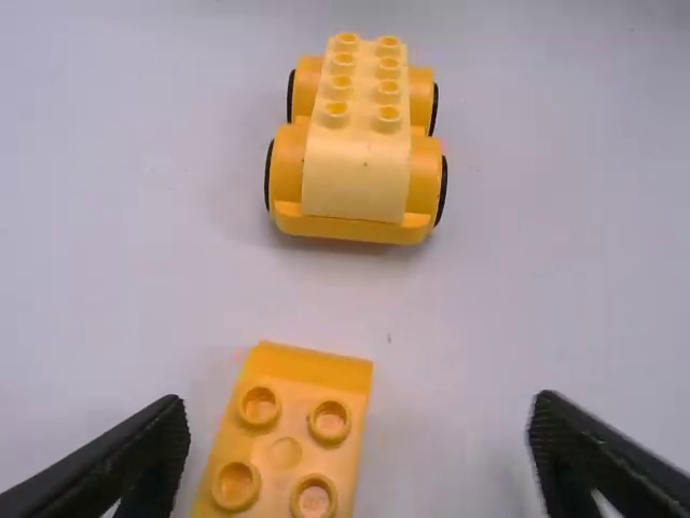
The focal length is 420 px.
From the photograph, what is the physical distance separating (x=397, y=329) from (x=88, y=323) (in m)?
0.096

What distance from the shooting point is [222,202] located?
163 mm

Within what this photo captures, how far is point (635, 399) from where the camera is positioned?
0.125m

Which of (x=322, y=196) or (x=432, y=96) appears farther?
(x=432, y=96)

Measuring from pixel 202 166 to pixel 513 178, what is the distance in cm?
13.2

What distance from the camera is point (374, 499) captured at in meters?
0.106

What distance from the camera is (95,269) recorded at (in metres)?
0.141

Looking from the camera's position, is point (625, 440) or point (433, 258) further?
point (433, 258)

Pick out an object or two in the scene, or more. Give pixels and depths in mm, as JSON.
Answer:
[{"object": "car", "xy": [358, 161], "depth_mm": 126}, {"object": "studded block", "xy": [285, 441], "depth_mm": 92}]

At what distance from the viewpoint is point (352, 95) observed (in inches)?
5.55

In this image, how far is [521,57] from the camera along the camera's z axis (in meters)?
0.247

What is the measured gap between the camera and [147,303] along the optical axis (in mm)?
134

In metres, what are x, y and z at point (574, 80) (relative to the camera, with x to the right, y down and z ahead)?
(0.124, -0.103, 0.235)

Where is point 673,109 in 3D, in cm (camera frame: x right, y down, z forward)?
(17.1, -8.2, 22.3)

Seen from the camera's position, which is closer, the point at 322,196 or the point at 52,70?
the point at 322,196

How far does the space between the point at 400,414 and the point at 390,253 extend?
58mm

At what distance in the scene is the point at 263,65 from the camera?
0.732ft

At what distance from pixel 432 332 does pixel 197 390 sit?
0.238 ft
